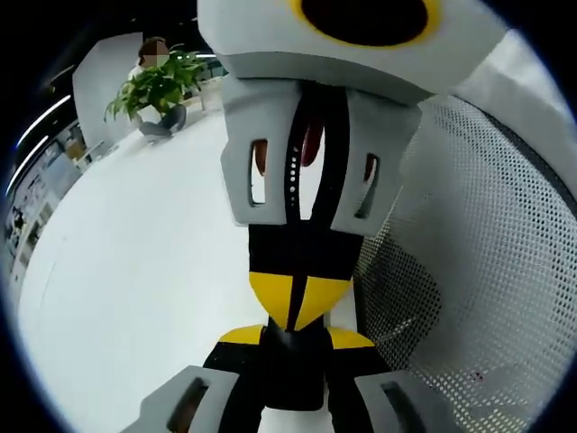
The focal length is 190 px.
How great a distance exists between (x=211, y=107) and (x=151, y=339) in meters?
0.72

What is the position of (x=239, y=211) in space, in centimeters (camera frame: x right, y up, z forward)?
(-2.4, 0.8, 7.7)

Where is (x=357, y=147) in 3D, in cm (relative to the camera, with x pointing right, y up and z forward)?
(2.3, 3.2, 6.6)

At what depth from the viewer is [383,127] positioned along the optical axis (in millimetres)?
61

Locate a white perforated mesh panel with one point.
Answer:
[487, 271]

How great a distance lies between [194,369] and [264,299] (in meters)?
0.05

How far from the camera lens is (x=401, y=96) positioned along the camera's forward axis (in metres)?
0.05

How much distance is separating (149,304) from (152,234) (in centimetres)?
9.5

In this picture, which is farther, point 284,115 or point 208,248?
point 208,248

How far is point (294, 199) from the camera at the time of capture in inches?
3.12

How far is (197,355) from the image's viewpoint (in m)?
0.11

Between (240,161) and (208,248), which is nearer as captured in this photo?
(240,161)

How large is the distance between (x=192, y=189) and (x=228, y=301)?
18.3 centimetres

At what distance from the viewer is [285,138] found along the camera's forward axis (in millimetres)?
65

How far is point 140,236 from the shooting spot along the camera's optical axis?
0.19 meters

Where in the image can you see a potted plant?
[158,86]

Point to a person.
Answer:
[154, 52]

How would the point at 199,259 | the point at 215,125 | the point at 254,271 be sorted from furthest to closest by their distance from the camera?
the point at 215,125 → the point at 199,259 → the point at 254,271

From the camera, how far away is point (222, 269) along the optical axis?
0.537ft

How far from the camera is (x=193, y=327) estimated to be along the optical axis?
12.6cm
